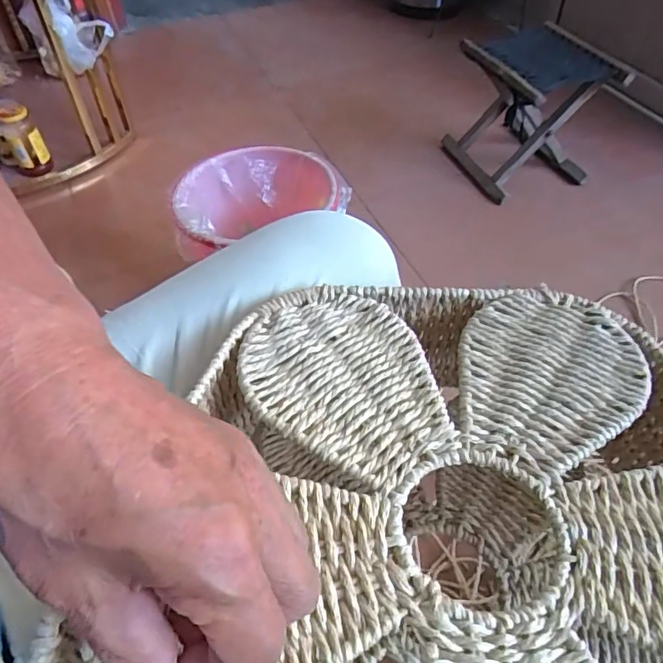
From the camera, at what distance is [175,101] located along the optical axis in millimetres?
1618

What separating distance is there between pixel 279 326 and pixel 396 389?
8.4cm

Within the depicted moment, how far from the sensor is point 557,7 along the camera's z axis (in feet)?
5.655

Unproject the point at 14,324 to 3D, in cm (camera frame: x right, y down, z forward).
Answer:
(-10.4, -0.2, 17.8)

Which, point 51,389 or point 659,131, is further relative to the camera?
point 659,131

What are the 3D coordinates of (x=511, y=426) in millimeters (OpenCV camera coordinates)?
(100, 53, 302)

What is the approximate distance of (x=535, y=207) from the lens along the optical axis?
3.934 feet

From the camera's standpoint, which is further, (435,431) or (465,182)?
(465,182)

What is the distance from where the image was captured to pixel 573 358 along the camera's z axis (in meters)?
0.336

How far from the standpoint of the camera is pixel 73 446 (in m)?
0.166

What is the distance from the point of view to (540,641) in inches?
9.05

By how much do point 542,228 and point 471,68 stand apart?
1.689ft

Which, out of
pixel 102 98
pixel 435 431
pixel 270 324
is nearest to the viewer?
pixel 435 431

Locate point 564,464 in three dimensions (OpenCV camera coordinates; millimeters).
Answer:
(122, 70, 285)

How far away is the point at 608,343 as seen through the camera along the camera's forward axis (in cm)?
34.4

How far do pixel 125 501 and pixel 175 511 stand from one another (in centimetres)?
1.5

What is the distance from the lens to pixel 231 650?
7.14 inches

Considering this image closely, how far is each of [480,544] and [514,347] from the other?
13.5 centimetres

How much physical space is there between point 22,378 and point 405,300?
257 millimetres

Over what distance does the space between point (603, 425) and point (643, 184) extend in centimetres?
106.4

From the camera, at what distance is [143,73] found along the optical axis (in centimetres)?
171.8

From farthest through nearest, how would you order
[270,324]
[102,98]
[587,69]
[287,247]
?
[102,98], [587,69], [287,247], [270,324]

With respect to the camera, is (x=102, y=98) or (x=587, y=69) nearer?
(x=587, y=69)
